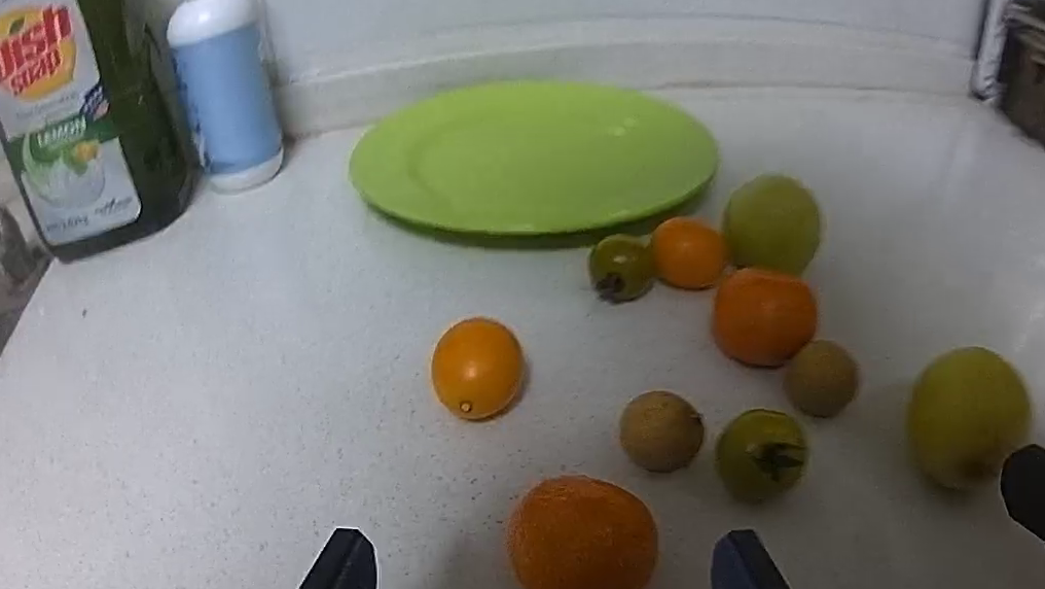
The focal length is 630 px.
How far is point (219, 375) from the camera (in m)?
0.250
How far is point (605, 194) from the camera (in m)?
0.336
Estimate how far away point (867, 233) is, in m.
0.325
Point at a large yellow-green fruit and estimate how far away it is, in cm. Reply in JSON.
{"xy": [970, 400], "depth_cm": 17.3}
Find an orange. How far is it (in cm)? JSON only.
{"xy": [764, 321], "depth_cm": 22.5}
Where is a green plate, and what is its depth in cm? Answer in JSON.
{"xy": [501, 159], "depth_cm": 37.7}
